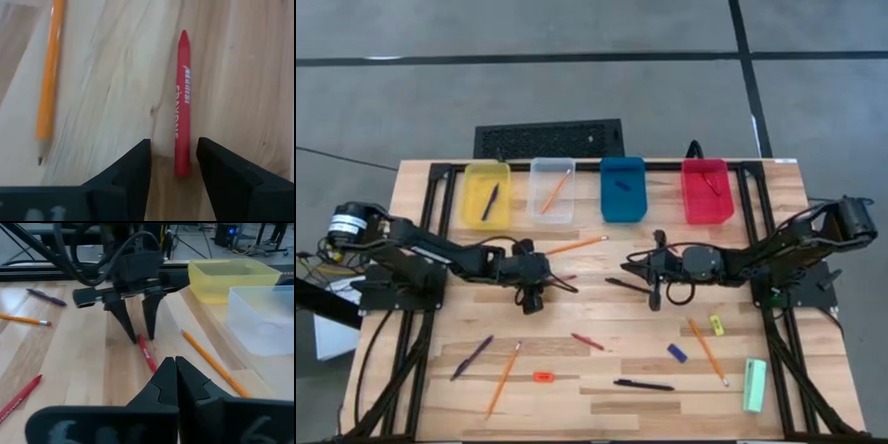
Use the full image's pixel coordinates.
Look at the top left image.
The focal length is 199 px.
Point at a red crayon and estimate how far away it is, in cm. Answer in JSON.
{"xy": [182, 104], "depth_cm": 10.5}
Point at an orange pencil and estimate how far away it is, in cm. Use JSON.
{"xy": [49, 80], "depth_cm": 11.7}
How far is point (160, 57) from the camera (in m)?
0.118
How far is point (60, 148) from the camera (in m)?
0.108
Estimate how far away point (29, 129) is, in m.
0.111
